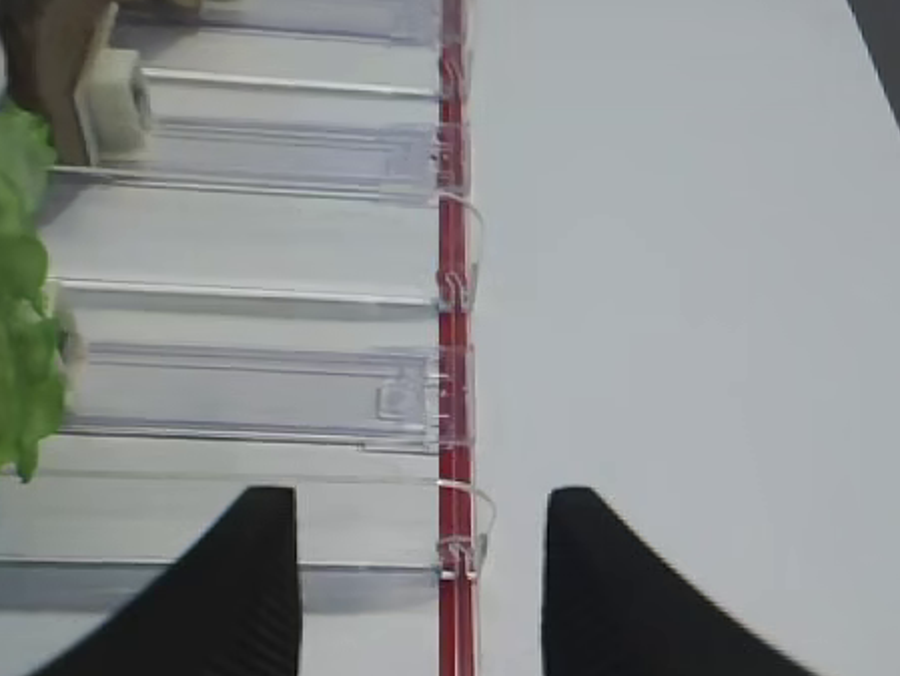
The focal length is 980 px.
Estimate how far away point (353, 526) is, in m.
0.305
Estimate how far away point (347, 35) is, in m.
0.452
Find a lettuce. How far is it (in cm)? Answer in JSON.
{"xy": [15, 386], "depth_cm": 24.5}
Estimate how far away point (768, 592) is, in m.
0.303
